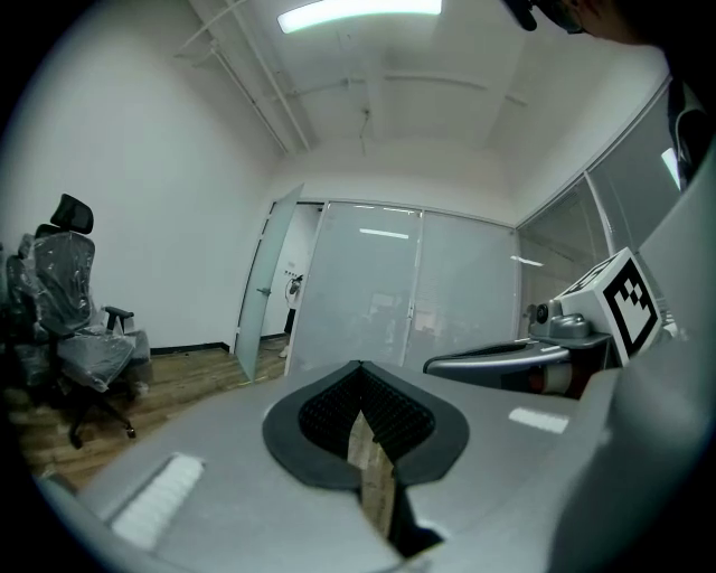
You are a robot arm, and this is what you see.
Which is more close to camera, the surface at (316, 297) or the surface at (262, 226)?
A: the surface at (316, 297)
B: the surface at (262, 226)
A: the surface at (316, 297)
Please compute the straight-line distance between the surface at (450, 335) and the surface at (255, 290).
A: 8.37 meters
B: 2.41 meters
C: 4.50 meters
B: 2.41 meters
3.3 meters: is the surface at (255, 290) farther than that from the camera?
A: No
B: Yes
A: No
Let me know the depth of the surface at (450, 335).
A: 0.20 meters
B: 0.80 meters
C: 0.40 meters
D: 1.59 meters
D: 1.59 meters
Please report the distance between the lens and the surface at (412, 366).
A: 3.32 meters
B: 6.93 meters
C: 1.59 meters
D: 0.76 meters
C: 1.59 meters
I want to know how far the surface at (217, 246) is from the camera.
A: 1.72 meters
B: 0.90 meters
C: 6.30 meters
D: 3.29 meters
A: 1.72 meters
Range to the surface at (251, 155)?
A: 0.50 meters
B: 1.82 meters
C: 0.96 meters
B: 1.82 meters
